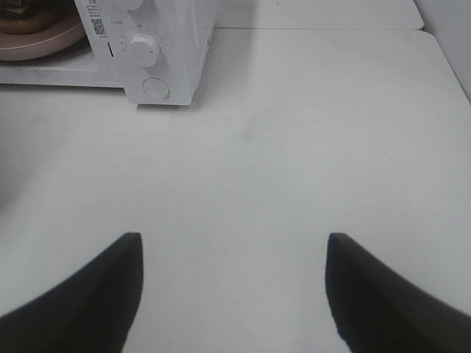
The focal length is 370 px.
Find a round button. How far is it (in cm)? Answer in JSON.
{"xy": [154, 86], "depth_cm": 50.6}
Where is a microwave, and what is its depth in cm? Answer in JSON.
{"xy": [143, 47], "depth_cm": 44.4}
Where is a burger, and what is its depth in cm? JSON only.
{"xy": [22, 16], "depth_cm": 56.9}
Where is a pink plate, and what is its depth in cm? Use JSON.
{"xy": [66, 32], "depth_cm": 53.5}
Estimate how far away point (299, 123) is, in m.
0.515
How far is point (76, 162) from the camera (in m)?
0.480
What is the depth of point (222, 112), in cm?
53.8
